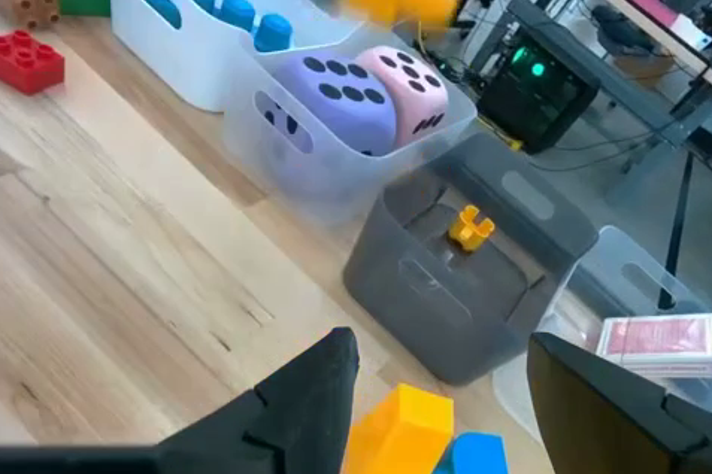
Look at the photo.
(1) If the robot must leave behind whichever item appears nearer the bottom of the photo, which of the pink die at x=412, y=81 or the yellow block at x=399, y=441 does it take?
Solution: the pink die
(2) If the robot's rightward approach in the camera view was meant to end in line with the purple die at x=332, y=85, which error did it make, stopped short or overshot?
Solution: overshot
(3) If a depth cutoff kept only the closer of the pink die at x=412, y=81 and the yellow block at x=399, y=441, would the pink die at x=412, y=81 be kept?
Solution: no
